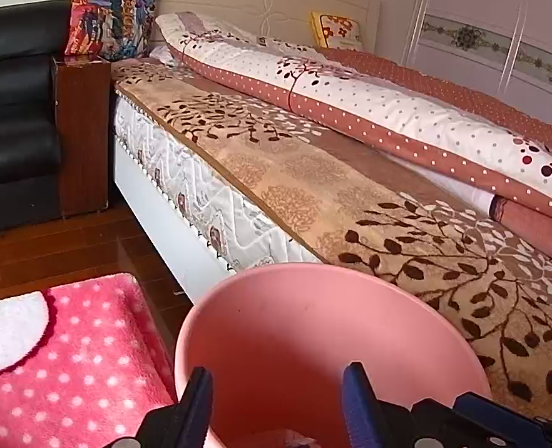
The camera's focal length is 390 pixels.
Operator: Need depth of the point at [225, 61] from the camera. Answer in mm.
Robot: 1069 mm
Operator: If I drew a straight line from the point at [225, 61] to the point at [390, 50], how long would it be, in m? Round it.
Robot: 1.99 m
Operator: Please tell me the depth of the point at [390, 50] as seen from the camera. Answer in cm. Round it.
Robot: 259 cm
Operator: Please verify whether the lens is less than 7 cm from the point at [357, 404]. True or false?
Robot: false
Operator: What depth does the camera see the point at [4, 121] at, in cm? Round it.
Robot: 104 cm
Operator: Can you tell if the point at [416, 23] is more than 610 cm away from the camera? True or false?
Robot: false
